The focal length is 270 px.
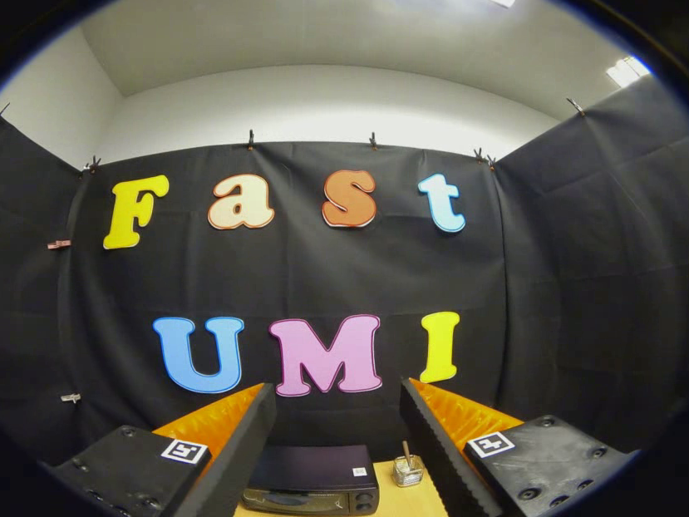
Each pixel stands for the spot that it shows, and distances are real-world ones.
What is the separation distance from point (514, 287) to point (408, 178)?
0.689m

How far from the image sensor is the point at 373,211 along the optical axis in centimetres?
97.0

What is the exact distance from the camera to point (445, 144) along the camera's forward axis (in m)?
1.226

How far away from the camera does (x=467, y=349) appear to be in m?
0.909

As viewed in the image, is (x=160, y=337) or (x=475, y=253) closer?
(x=160, y=337)

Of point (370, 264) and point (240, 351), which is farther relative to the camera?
point (370, 264)

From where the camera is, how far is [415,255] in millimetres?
958

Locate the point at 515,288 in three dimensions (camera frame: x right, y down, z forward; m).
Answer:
(0.726, 0.135, 0.985)

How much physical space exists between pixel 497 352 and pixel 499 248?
503mm

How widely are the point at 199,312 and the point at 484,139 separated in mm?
1728

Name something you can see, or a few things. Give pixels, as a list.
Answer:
- closed toaster oven [312, 480]

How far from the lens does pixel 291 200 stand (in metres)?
0.920

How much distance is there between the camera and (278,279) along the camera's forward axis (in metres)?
0.843

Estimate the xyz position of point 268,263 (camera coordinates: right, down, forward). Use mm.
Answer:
(-242, 16, 850)

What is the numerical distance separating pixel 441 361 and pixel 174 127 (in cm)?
167.4

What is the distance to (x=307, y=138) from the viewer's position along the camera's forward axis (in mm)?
1084

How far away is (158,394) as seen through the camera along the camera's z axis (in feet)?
2.130
